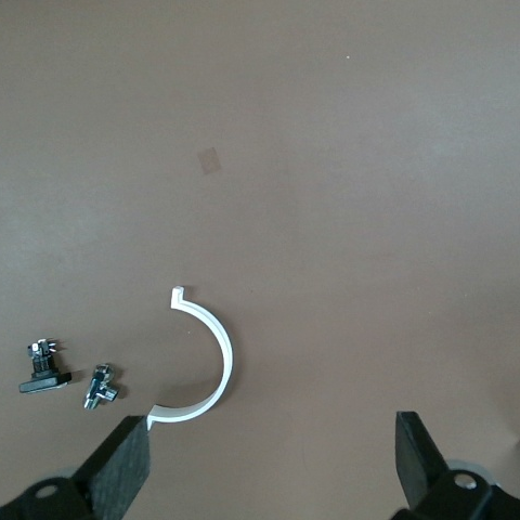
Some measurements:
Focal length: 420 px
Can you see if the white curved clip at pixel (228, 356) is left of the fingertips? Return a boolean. True
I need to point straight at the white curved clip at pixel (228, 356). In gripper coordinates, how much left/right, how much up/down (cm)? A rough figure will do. Left by 8 cm, down by 9 cm.
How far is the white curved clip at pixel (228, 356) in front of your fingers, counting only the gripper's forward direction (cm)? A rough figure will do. 37 cm.
